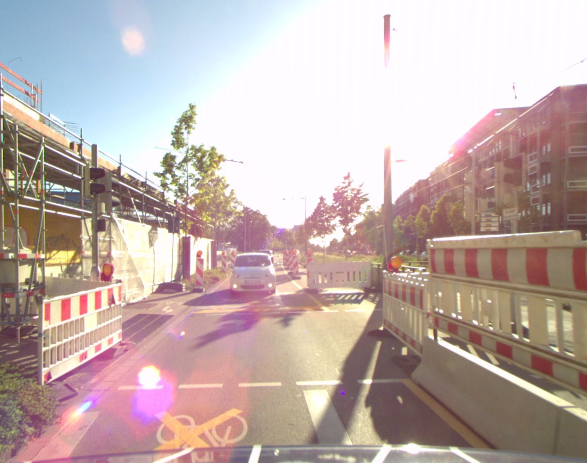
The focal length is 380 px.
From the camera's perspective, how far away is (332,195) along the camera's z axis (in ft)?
79.3

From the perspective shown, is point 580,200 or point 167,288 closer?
point 167,288

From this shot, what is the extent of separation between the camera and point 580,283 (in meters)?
2.40

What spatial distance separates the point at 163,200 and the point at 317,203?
1829cm

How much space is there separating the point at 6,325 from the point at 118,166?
682 cm

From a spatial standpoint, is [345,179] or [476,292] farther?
[345,179]

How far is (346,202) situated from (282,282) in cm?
685

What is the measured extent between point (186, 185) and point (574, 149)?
51.6 m

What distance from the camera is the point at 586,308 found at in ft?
7.30

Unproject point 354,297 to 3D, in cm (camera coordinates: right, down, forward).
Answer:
(191, 220, 1278)

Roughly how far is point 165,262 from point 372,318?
28.5 feet

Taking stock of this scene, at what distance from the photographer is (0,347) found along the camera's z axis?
594cm

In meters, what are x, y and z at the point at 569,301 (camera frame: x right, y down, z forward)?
(1.61, 0.42, 2.42)

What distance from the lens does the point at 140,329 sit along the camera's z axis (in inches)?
306

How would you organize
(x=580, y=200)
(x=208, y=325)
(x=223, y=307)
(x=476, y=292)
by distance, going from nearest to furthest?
(x=476, y=292), (x=208, y=325), (x=223, y=307), (x=580, y=200)

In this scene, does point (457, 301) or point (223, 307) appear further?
point (223, 307)

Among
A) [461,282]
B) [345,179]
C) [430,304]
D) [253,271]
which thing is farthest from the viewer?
[345,179]

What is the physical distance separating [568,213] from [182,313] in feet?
174

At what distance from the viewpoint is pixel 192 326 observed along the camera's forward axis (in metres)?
8.35

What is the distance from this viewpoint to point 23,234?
33.0ft

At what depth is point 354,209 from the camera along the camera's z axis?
2288 centimetres

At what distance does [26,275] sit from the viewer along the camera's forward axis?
596cm

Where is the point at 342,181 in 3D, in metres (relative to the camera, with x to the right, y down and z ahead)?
(2.76, -2.94, 23.68)
